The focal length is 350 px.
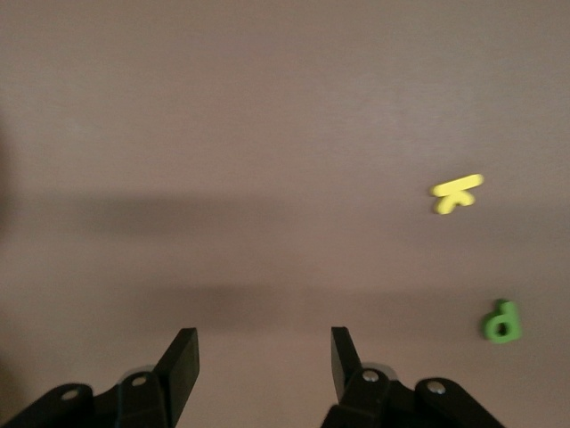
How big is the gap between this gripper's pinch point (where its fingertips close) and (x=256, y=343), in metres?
0.12

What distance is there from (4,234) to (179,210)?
13.2 centimetres

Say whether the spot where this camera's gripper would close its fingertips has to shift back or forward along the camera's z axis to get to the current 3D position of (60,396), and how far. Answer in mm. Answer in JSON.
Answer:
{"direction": "back", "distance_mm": 63}

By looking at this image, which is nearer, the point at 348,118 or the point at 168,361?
the point at 168,361

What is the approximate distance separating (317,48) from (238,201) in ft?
0.40

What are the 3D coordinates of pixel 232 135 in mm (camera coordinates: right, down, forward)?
(-39, -57, 247)

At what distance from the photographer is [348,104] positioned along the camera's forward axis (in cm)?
24.6

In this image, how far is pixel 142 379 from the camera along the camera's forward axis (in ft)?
0.36

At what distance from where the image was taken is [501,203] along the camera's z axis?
0.847 ft

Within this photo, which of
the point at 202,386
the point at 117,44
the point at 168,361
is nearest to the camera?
the point at 168,361

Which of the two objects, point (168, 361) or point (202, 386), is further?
point (202, 386)

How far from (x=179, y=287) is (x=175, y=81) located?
15.1 centimetres

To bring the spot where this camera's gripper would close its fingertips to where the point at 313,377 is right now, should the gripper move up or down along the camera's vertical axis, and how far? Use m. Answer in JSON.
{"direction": "down", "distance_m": 0.070}

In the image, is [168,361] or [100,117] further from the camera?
[100,117]

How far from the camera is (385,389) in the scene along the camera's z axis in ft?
0.34

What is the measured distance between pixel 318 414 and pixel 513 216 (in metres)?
0.22

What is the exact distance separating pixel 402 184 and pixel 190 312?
0.616 ft

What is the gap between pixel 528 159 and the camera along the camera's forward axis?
254mm

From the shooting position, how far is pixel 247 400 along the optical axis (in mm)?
277

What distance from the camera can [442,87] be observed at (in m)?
0.24

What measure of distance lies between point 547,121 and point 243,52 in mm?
226

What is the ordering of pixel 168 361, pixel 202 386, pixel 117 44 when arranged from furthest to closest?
pixel 202 386 → pixel 117 44 → pixel 168 361

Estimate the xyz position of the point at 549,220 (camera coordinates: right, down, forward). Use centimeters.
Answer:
(20.1, 0.4, 26.1)

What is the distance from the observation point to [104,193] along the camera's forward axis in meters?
0.25

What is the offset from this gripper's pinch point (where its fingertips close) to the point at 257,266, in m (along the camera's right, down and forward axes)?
(-0.011, -0.021, 0.097)

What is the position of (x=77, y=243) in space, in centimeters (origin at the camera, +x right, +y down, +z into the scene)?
(-15.6, 2.1, 25.6)

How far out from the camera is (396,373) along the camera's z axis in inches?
10.86
